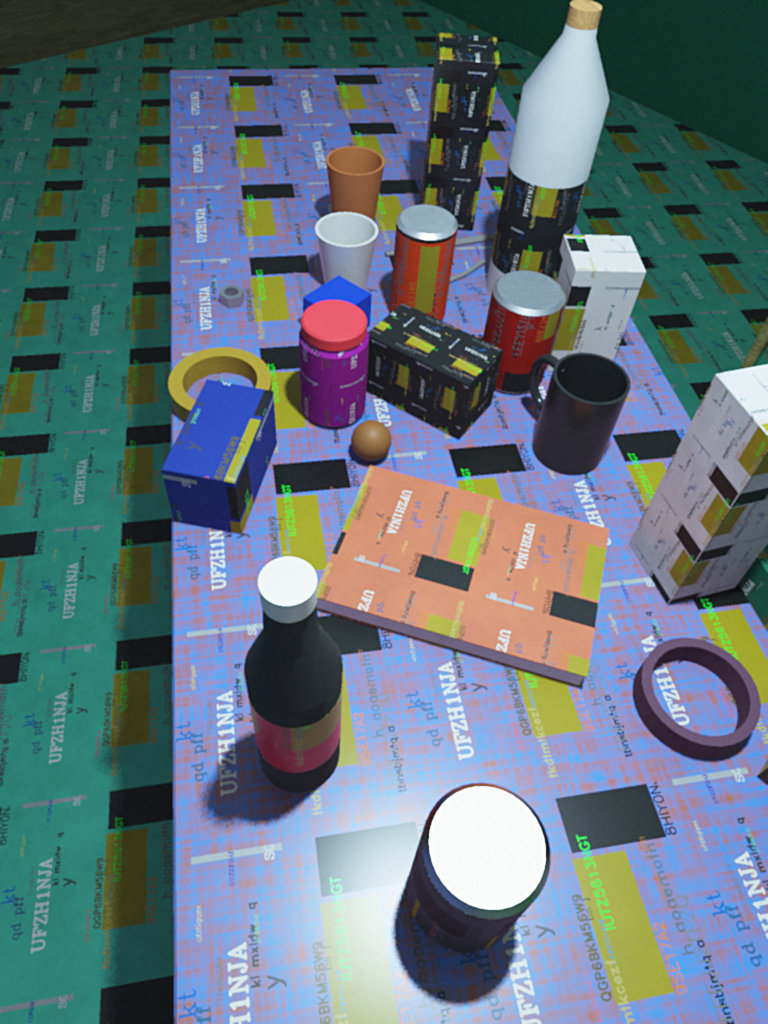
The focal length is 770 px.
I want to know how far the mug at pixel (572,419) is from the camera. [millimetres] 715
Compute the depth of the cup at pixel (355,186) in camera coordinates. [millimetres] 937
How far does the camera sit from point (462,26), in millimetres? 3755
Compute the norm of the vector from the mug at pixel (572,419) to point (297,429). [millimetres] 273
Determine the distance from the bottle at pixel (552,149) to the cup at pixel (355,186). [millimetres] 257
